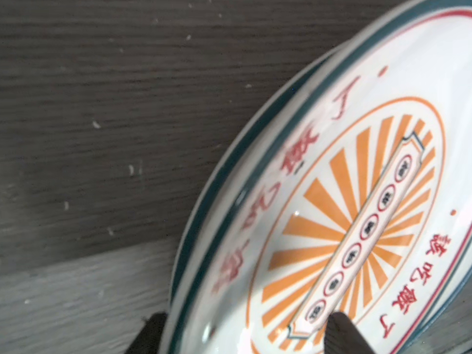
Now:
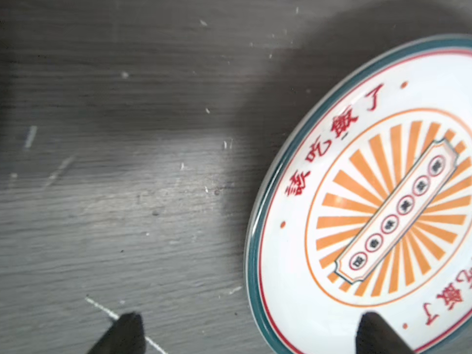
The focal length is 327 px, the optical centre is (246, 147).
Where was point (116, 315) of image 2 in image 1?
out of view
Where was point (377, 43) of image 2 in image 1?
[341, 14]
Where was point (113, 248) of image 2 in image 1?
out of view
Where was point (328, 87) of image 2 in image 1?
[276, 78]
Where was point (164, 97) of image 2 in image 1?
[17, 110]
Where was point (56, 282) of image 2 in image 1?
out of view
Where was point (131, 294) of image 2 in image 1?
out of view
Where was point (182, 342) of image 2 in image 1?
out of view
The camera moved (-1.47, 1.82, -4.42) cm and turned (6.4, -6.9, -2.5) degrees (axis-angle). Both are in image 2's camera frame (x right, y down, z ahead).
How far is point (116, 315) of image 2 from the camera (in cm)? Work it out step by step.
Match in image 1: out of view, so can't triangulate
Estimated depth ≈ 16.1 cm
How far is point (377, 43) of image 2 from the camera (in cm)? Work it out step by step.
Match in image 1: (341, 14)
Lens distortion: small, but non-square pixels can throw off triangulation
Estimated depth ≈ 15.7 cm
